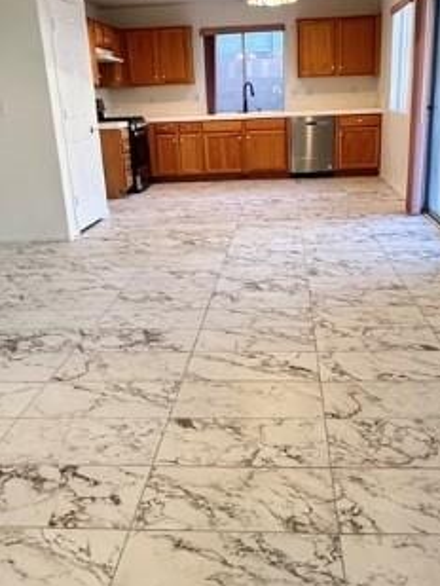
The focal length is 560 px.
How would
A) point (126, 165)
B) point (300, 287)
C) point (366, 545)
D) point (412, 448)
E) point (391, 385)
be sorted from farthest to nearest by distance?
point (126, 165) > point (300, 287) > point (391, 385) > point (412, 448) > point (366, 545)

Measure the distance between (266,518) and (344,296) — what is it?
6.85 ft

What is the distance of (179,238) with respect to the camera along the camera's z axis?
17.7 feet

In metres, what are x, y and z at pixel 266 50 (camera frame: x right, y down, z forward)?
(0.72, -3.65, 8.44)

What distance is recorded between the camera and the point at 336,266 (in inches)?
167

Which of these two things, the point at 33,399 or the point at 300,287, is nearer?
the point at 33,399

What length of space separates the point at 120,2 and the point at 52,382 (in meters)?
7.14

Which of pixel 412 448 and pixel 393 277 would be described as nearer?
pixel 412 448

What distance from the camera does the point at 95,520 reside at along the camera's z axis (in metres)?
1.80

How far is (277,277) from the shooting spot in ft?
13.3

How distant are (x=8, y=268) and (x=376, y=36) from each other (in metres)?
6.14

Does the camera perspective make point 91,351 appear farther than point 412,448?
Yes

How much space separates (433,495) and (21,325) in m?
2.54

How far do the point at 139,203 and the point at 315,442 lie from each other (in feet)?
18.1

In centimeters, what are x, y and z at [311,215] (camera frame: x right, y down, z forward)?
(99, -83, 595)

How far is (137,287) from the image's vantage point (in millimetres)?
4030

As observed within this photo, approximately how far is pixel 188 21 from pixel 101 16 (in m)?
1.32

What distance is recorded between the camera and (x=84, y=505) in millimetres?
1871

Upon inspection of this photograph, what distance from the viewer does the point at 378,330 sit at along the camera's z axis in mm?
3067

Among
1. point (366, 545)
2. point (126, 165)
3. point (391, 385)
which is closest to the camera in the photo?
point (366, 545)

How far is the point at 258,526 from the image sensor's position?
5.67 feet

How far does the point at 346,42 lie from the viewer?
7940 mm

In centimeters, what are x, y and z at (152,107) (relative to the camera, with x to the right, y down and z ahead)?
(-103, -290, 882)
